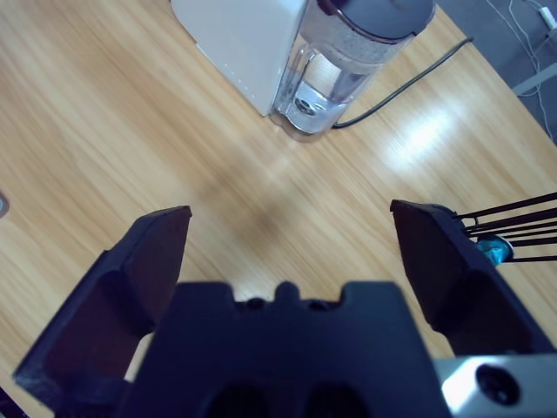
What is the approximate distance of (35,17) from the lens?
0.280 meters

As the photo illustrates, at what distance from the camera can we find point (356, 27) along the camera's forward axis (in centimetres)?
17.7

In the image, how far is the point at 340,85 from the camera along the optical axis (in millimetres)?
238

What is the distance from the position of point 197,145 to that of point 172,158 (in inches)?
1.24

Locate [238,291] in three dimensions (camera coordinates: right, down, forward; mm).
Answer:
(-52, 77, 285)

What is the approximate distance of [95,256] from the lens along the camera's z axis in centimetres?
25.6

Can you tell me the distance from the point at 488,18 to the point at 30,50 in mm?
2500

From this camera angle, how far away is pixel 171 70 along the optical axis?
0.311 metres

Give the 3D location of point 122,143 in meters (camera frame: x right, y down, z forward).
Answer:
(-0.178, -0.085, 0.282)

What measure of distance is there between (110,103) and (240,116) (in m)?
0.145

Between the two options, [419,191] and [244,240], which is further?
[419,191]

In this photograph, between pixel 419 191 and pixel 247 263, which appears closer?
pixel 247 263

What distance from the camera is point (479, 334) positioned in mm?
70

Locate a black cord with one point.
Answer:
(410,83)

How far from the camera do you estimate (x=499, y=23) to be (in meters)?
1.714

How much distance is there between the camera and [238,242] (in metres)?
0.295

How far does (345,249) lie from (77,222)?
294 mm

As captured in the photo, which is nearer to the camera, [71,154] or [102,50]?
[71,154]
